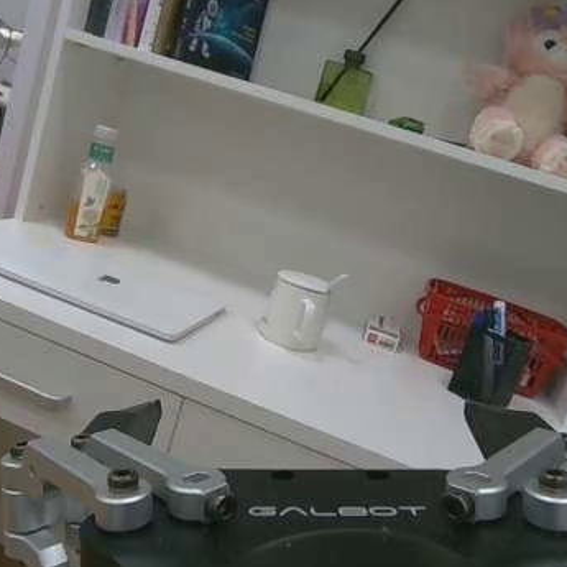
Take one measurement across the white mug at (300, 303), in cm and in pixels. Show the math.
True size ≈ 10.6 cm
Endpoints: (283, 347), (311, 277)
Size in the image = √((311 − 283)² + (347 − 277)²) = 75 px
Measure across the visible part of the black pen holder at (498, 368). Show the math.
True size ≈ 8.7 cm
Endpoints: (461, 355), (520, 377)
Size in the image = √((520 − 461)² + (377 − 355)²) = 63 px
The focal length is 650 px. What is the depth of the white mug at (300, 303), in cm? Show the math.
Distance = focal length × true size / size in the image = 650 × 10.6 / 75 = 91.9 cm
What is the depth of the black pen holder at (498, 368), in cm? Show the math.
Distance = focal length × true size / size in the image = 650 × 8.7 / 63 = 89.8 cm
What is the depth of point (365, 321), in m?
1.187
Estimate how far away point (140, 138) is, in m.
1.296
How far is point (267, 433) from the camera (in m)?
0.701
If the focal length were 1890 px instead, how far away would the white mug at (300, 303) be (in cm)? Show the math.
Distance = focal length × true size / size in the image = 1890 × 10.6 / 75 = 267.1 cm
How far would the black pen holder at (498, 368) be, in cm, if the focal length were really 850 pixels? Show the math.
Distance = focal length × true size / size in the image = 850 × 8.7 / 63 = 117.4 cm
